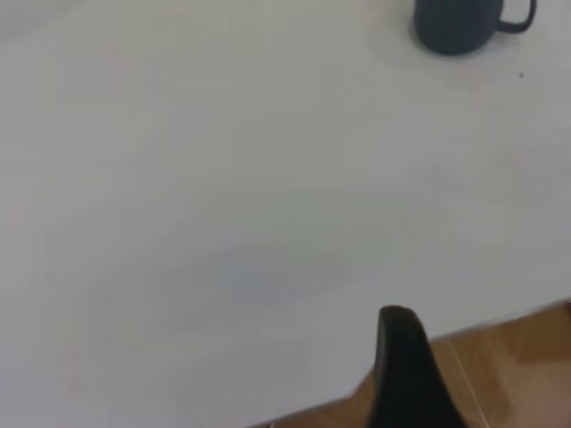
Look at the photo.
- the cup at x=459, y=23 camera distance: 0.557 m
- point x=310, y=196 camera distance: 0.538 m
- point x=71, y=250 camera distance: 0.522 m
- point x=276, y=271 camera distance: 0.502 m
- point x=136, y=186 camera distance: 0.552 m
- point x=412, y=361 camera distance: 0.101 m
